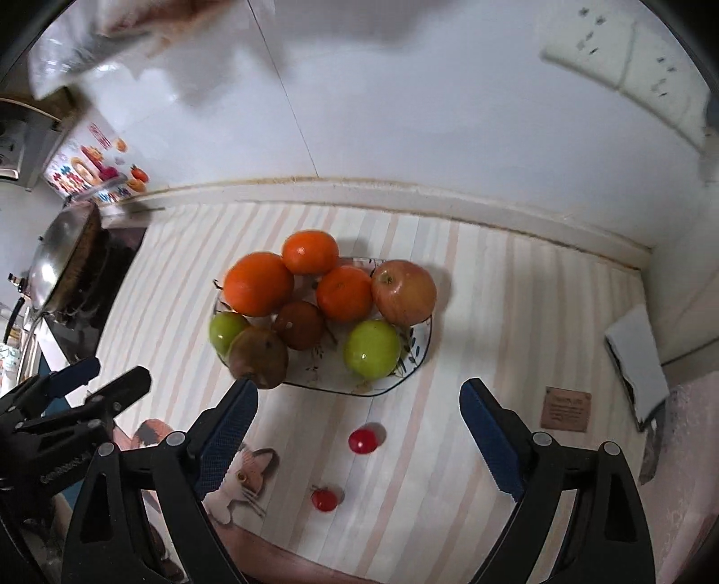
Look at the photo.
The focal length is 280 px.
Prompt: width of the red apple @ [403, 289]?
[A] 16mm
[B] 39mm
[C] 25mm
[D] 61mm
Response: [D]

Prompt: Say which is nearer to the lens: the red apple @ [403, 289] or the patterned plate @ [320, 369].
[A] the patterned plate
[B] the red apple
Response: [B]

Prompt: What's the distance to the red cherry tomato @ [363, 440] from the camera position?
[A] 487mm
[B] 254mm
Response: [B]

